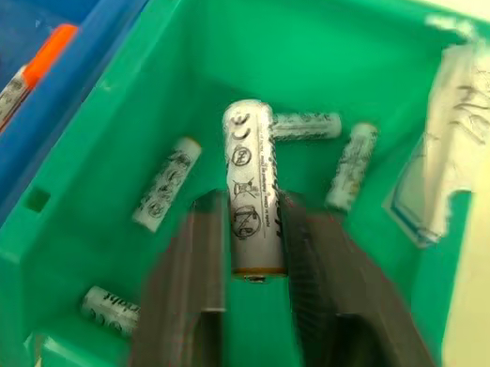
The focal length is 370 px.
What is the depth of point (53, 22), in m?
0.22
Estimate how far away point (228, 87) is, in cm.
20.7
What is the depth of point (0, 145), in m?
0.13
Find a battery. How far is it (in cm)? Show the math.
Position in the image: (356, 156)
Opposite edges: (338, 161), (364, 170)
Size in the image = sqrt((364 - 338)^2 + (170 - 161)^2) = 28 px
True size: about 1.3 cm
Distance from the camera = focal length * true size / size in the image = 370 * 1.3 / 28 = 17.2 cm
